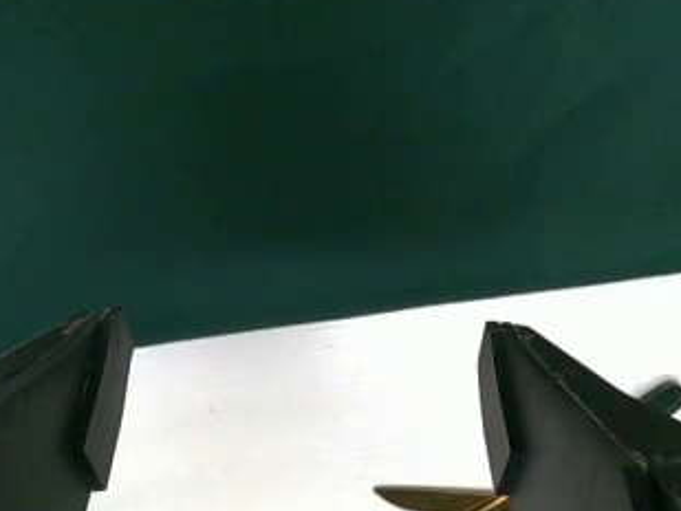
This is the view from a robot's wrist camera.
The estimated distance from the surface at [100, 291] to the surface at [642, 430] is 250 mm.
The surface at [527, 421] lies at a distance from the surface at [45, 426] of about 68 mm.
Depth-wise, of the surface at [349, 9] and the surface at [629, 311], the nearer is the surface at [349, 9].
